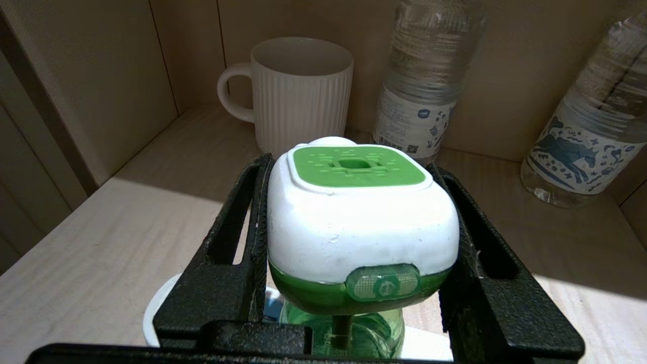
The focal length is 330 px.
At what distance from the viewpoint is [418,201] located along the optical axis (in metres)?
0.08

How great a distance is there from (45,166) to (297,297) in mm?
297

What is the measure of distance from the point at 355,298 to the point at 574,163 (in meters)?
0.29

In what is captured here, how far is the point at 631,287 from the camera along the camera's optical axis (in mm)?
243

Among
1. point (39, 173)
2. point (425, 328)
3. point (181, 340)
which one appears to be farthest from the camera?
point (39, 173)

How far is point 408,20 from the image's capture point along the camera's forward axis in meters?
0.25

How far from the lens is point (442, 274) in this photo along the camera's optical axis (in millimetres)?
79

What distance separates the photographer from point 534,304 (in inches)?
2.65

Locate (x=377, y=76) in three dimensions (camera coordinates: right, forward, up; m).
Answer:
(0.054, 0.330, 0.107)

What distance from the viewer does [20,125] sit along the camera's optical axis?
0.791 ft

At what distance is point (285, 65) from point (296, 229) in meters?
0.28

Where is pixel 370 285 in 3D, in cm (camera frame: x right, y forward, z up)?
(1.0, 7.1, -2.3)

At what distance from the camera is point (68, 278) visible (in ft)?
0.71

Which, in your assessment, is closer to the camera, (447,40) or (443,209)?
(443,209)

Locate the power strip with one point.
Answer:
[149,321]

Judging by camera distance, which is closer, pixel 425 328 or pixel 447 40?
pixel 425 328

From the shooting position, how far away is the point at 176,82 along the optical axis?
1.147ft

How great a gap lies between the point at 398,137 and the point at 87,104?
0.25 metres
